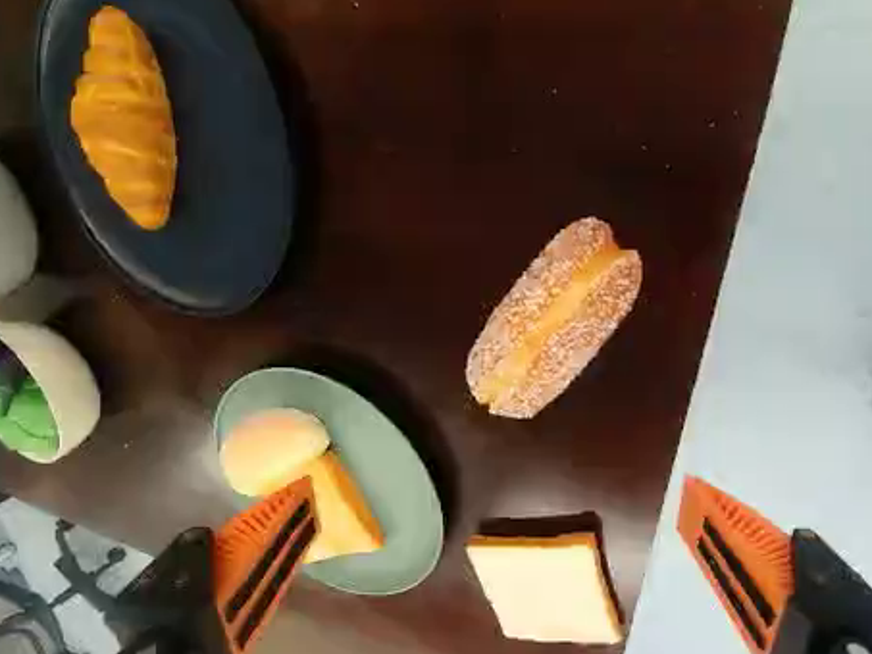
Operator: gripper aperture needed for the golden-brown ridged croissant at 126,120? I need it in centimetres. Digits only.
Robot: 6.5
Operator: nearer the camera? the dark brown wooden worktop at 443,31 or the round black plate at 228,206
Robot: dark brown wooden worktop
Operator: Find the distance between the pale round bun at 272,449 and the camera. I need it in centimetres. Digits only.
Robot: 37.4
